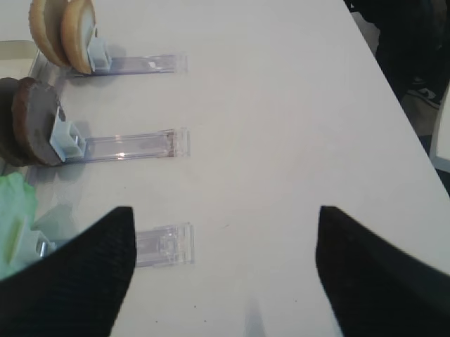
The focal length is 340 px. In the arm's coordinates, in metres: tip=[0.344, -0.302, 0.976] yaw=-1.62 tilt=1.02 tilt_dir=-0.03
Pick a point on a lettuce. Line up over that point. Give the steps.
Lettuce: at (13, 217)
Where the gripper would land: (231, 333)
Offset right in the image ~ -0.180 m
Offset up in the image ~ 0.078 m
Image right, in the arm's axes = (cos(yaw), sin(yaw)) = (cos(-1.62), sin(-1.62)) = (-0.049, -0.999)
Image up, in the arm's axes = (-sin(yaw), cos(yaw)) = (0.999, -0.049)
Move = offset right * image right + offset up * image up = -0.180 * (-0.049, -0.999) + 0.078 * (0.999, -0.049) = (0.087, 0.176) m
New position = tip + move = (0.344, -0.302) + (0.087, 0.176) = (0.431, -0.126) m
Distance to move = sqrt(0.087**2 + 0.176**2) = 0.196 m
Already lined up (within 0.02 m)? 0.196 >= 0.02, so no
